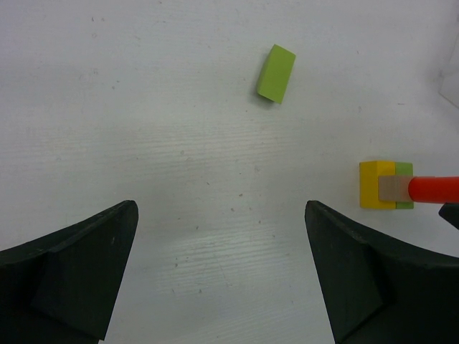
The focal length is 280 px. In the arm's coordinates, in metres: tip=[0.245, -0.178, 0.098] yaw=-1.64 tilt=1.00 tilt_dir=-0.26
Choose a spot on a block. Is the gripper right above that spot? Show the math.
Block: pixel (276, 71)
Spot straight below the gripper: (189, 216)
Gap right in the image ≈ 0.075 m
Gap up in the image ≈ 0.134 m
Image right, in the arm's axes = (cos(yaw), sin(yaw)) = (cos(-1.64), sin(-1.64)) = (-0.069, -0.998)
Image up, in the arm's axes = (-sin(yaw), cos(yaw)) = (0.998, -0.069)
Move = gap right × image right + gap up × image up = 0.075 × (-0.069, -0.998) + 0.134 × (0.998, -0.069) = (0.129, -0.084) m
Goal = tip + move = (0.245, -0.178) + (0.129, -0.084) = (0.374, -0.262) m
Length of the move = √(0.129² + (-0.084)²) = 0.154 m
Lined up (within 0.02 m)? 0.154 ≥ 0.02, so no
